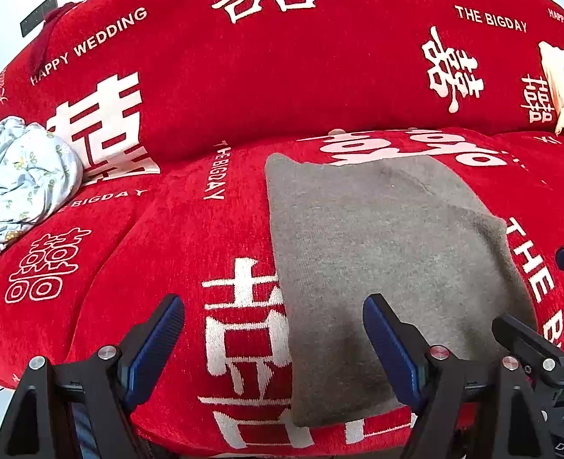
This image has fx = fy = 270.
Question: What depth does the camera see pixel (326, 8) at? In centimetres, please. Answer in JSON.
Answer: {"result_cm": 42.7}

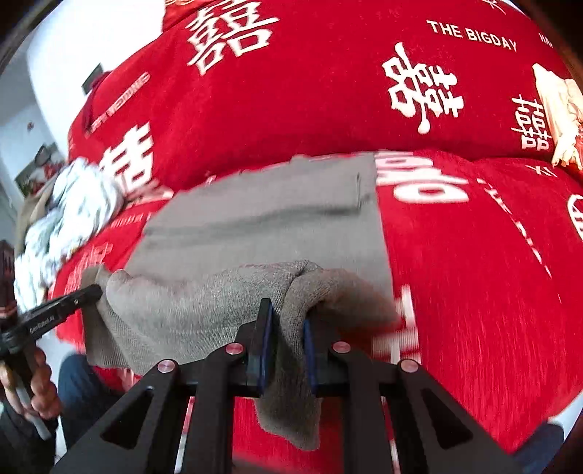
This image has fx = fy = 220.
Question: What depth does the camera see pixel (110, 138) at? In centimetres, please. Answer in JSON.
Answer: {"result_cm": 56.7}

